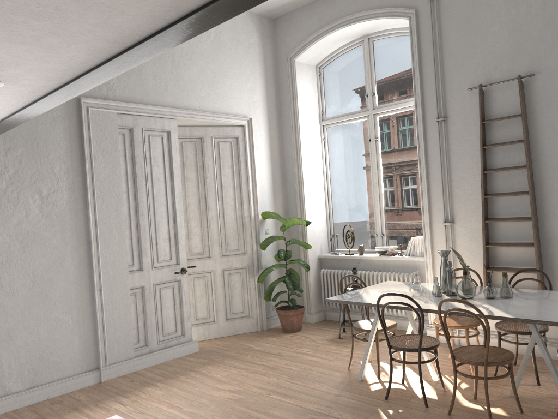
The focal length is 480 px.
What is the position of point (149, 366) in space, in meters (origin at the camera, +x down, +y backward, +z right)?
(1.69, -5.37, -1.44)

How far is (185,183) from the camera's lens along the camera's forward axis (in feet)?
20.6

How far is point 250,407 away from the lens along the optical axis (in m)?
4.07

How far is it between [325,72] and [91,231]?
4077mm

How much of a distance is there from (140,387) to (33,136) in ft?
8.67

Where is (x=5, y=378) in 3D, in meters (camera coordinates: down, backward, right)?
(1.49, -4.37, -2.47)

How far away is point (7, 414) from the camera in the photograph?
427 centimetres

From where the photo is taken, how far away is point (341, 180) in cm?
703

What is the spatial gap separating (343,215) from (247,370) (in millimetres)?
2878

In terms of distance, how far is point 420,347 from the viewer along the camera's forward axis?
3.86 m

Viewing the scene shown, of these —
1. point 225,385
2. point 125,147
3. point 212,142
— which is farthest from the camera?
point 212,142

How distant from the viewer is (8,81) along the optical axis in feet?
8.87

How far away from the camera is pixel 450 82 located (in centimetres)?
530

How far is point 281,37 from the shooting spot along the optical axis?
6997mm

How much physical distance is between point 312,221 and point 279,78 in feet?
7.00

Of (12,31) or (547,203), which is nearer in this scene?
(12,31)

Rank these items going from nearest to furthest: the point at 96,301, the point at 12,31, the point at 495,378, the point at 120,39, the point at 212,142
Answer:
the point at 12,31
the point at 120,39
the point at 495,378
the point at 96,301
the point at 212,142

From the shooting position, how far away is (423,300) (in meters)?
4.15

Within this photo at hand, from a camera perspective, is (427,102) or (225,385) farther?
(427,102)

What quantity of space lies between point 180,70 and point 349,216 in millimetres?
3042

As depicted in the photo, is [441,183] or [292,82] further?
[292,82]

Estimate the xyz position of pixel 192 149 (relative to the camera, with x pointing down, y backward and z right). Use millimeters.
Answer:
(-838, -6340, -1140)

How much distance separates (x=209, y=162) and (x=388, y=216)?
8.20 ft
